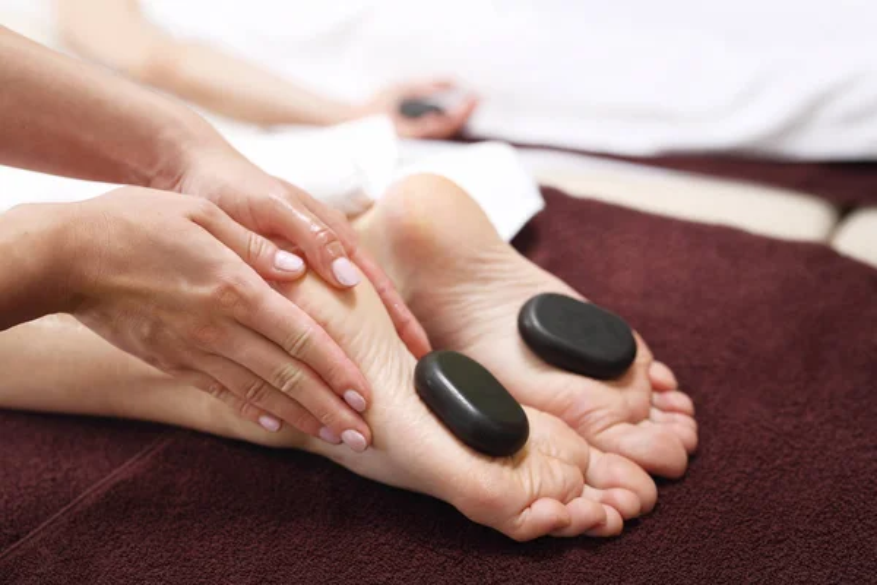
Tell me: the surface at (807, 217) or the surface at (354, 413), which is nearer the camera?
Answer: The surface at (354, 413).
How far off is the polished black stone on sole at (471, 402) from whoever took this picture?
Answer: 572mm.
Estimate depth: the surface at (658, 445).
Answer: 598mm.
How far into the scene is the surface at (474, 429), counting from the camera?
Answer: 567mm.
